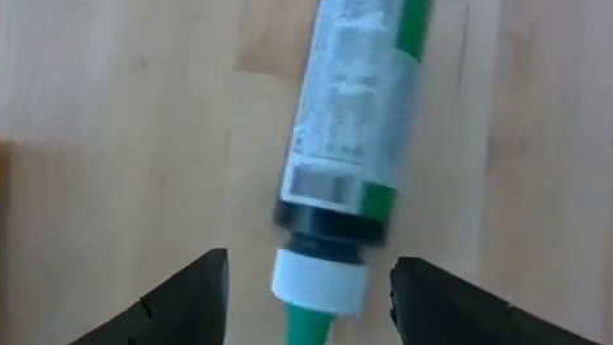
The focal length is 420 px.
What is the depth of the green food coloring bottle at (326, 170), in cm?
12.6
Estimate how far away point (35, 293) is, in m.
0.15
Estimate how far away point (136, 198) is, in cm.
15.8
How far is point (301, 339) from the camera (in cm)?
12.8
